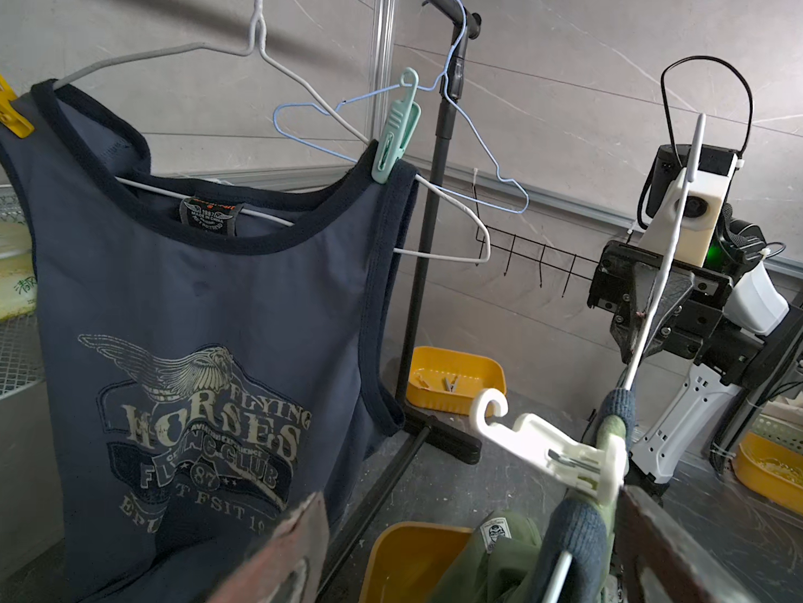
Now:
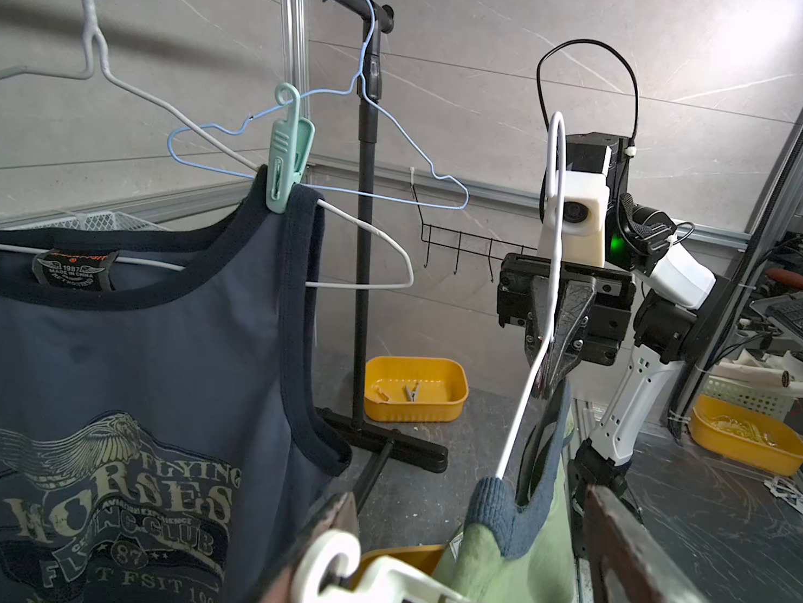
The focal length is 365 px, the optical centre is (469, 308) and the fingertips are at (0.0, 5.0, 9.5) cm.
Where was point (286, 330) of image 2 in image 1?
[371, 289]
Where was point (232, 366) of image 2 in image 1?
[319, 317]
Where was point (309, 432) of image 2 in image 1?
[375, 389]
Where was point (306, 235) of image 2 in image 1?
[401, 205]
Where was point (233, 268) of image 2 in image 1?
[335, 228]
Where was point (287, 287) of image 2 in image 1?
[378, 250]
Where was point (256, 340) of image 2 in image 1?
[344, 294]
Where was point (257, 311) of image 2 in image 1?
[349, 269]
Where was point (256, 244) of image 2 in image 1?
[357, 208]
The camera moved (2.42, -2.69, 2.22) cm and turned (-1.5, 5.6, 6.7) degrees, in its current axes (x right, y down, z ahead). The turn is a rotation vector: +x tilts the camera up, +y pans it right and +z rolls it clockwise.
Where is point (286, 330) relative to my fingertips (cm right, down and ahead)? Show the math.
Match in image 1: (371, 289)
Lens distortion: small
Without the rotation = (371, 289) rotated by (1.5, -5.6, -6.7) degrees = (329, 293)
Shift in x = 329 - 286 = 43 px
Pixels from centre = 329 - 469 = -140 px
Depth = (focal length * move right - pixels from centre * move ahead) / shift = (365 * 2.42 - (-140) * 2.22) / 43 = (883.3 - (-310.8)) / 43 = 1194.1 / 43 = 27.8 cm
Right of the camera = (x - centre x) * depth / focal length = (286 - 469) * 27.8 / 365 = -13.9 cm
Down from the camera = (y - centre y) * depth / focal length = (330 - 308) * 27.8 / 365 = 1.7 cm
Offset = (right, down, depth) - fingertips = (-13.9, 1.7, 27.8) - (0.0, 5.0, 9.5) = (-13.9, -3.3, 18.3) cm
Between the fingers? no
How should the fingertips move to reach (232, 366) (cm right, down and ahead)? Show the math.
Match in image 1: (319, 317)
Lens distortion: small
Without the rotation = (319, 317) rotated by (1.5, -5.6, -6.7) degrees = (277, 328)
Shift in x = 277 - 232 = 45 px
Pixels from centre = 277 - 469 = -192 px
Depth = (focal length * move right - pixels from centre * move ahead) / shift = (365 * 2.42 - (-192) * 2.22) / 45 = (883.3 - (-426.24)) / 45 = 1309.54 / 45 = 29.1 cm
Right of the camera ~ -19.0 cm
Down from the camera ~ 4.4 cm
Offset = (right, down, depth) - fingertips = (-19.0, 4.4, 29.1) - (0.0, 5.0, 9.5) = (-19.0, -0.6, 19.6) cm
Between the fingers? no
